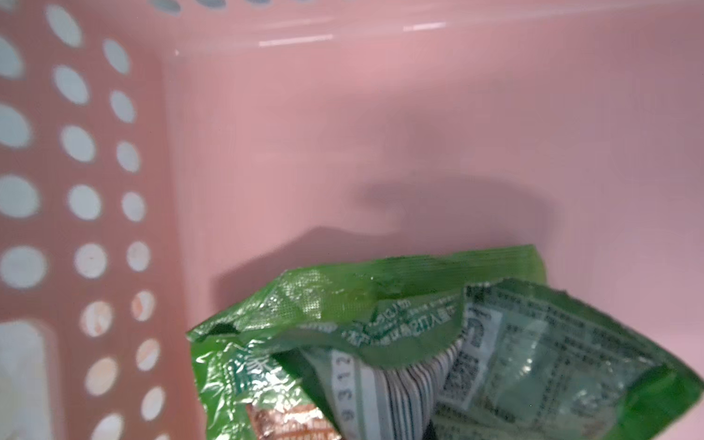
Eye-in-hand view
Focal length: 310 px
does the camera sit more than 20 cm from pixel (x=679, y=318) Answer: No.
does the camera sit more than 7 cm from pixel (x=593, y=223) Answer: Yes.
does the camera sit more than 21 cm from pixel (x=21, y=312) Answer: No.
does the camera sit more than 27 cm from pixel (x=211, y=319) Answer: No.
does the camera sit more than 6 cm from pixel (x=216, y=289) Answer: Yes.
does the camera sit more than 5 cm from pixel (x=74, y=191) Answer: Yes.
